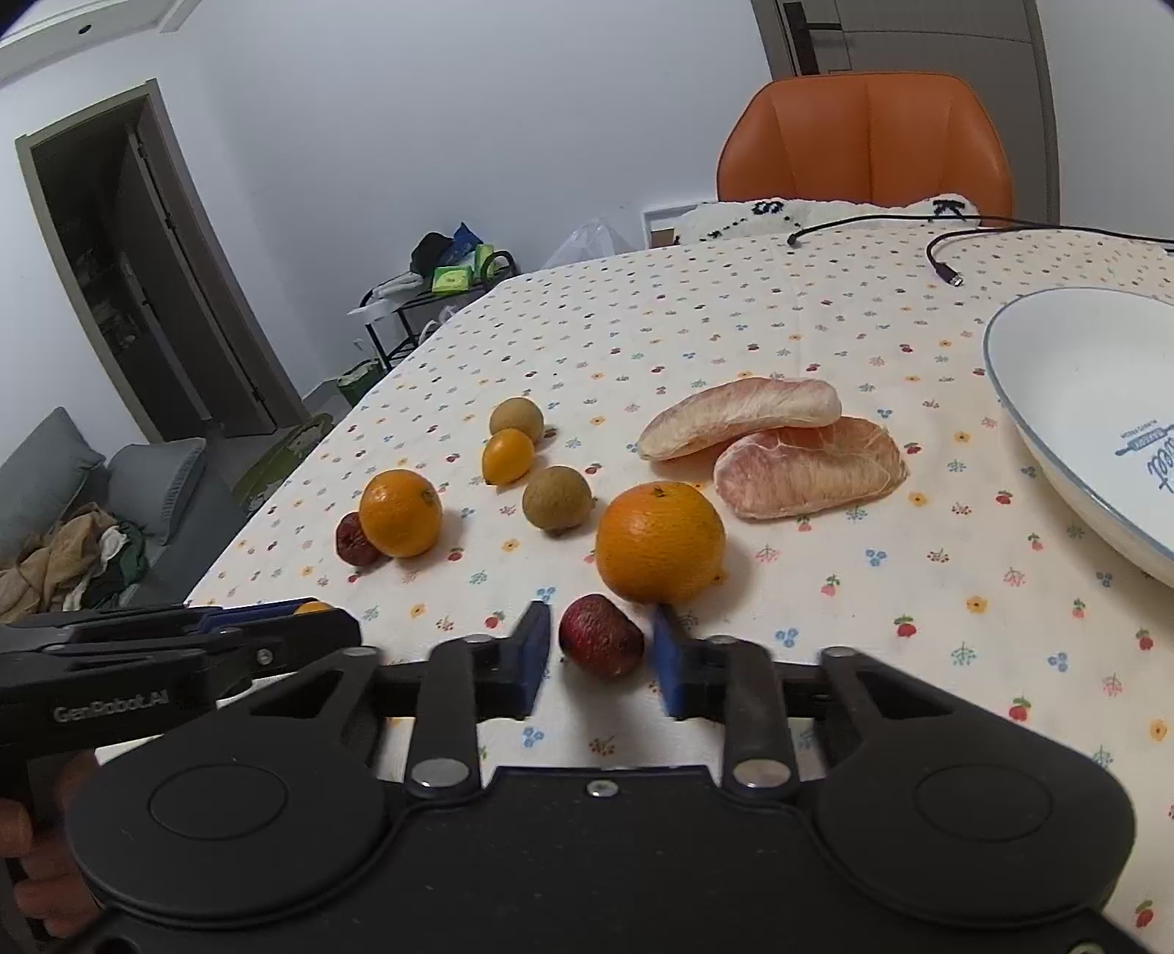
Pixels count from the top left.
Q1. width of the dark red fruit at <601, 641> less than 40 mm? Answer yes or no.
A1. Yes

Q2. what move in the camera's directions, left/right, up/down and forward/back, gets the dark red fruit at <601, 641> to where the large orange at <658, 538> is?
A2. 17 mm right, 29 mm up, 6 mm forward

